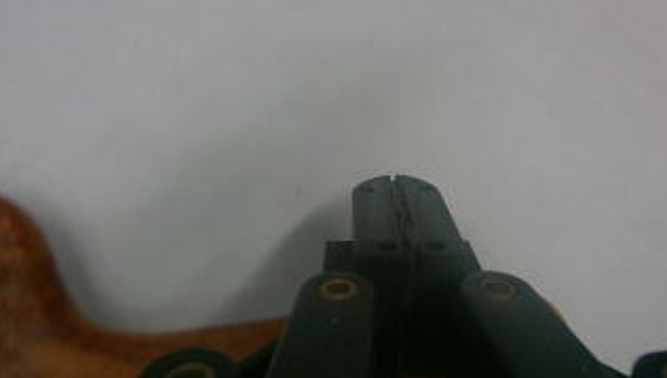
**What depth does the camera see point (x=307, y=55) at (centimeters)?**
13.9 centimetres

**Looking at this photo, would you say point (x=26, y=146) is nearer to the camera than point (x=484, y=313)?**
no

**Is point (x=17, y=355) more remote from the camera than point (x=600, y=100)?**
no

**Camera-to-point (x=262, y=235) range (centimeters)?**
11.8 centimetres

**how far is it point (x=484, y=313) to point (x=262, y=235)
[centimeters]**
6.6 centimetres

**I want to know how far point (x=330, y=182) is from the camera. [centimeters]**
12.5 centimetres

**distance point (x=600, y=100) and point (x=17, y=355)
[centimeters]**
16.1 centimetres

